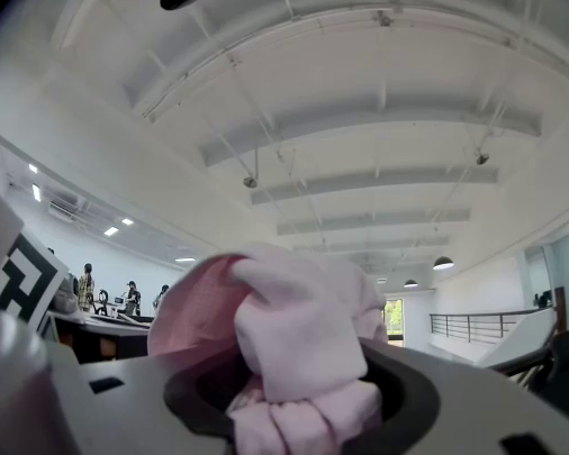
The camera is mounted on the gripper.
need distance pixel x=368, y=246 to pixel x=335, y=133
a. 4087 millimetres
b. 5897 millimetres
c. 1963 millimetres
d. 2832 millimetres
a.
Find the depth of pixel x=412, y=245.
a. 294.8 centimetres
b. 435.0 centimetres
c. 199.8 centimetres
b.
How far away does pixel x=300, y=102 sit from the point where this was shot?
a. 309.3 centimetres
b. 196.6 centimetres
b.
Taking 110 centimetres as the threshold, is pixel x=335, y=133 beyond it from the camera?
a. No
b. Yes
b.
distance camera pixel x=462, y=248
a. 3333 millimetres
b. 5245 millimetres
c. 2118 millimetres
a.
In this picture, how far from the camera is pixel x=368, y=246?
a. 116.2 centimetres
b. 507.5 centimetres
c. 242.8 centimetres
b.
